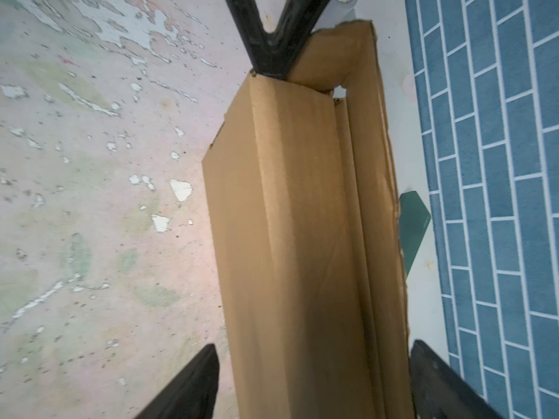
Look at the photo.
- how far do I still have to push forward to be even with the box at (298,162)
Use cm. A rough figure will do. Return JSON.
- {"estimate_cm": 5}
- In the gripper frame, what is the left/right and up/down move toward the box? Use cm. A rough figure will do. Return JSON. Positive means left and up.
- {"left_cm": 0, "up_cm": 6}
